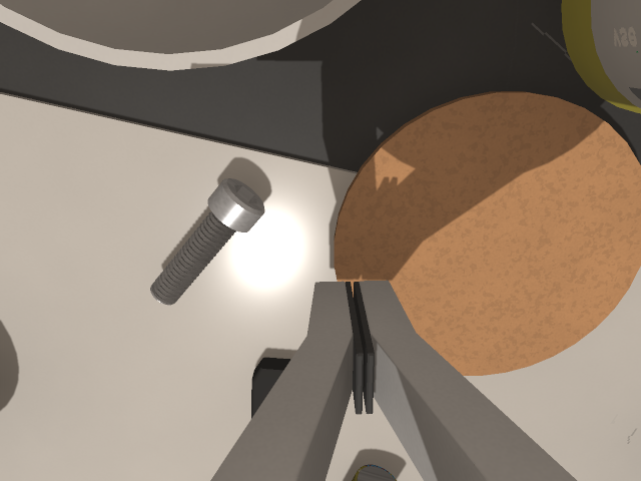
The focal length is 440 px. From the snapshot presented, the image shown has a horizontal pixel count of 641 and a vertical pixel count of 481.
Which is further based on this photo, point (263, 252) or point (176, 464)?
point (176, 464)

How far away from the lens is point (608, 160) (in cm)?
12.8

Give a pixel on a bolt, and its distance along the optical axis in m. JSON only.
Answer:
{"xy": [209, 237], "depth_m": 0.132}

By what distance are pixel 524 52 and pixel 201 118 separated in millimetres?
94

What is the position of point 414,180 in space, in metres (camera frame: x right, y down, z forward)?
(0.028, -0.018, 0.132)

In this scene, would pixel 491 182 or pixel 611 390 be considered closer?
pixel 491 182

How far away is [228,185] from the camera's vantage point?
127 mm

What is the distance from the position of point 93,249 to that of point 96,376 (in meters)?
0.055

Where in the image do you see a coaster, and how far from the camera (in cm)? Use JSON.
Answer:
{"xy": [497, 226], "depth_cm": 13.7}

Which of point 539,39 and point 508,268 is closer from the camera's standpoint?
point 539,39

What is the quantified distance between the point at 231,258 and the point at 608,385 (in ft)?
0.482

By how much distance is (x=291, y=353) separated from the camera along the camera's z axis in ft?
0.536

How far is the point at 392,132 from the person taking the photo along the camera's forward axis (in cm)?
13.3

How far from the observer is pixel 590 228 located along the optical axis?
136 mm

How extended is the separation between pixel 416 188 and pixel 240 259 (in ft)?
0.202

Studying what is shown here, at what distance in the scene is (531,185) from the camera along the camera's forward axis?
13.1cm

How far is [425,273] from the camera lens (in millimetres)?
144

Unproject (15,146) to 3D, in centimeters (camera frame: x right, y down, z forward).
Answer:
(-9.3, -2.9, 13.5)

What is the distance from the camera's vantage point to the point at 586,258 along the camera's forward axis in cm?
14.0
